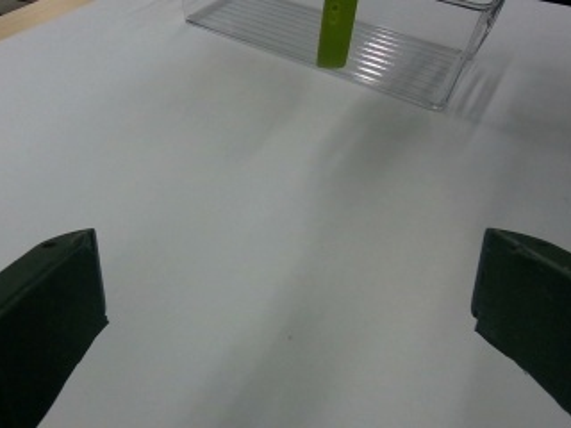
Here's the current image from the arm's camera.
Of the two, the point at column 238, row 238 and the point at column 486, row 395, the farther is the point at column 238, row 238.
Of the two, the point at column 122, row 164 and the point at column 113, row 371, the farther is the point at column 122, row 164.
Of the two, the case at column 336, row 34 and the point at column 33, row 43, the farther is the point at column 33, row 43.
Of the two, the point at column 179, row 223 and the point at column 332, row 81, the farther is the point at column 332, row 81.
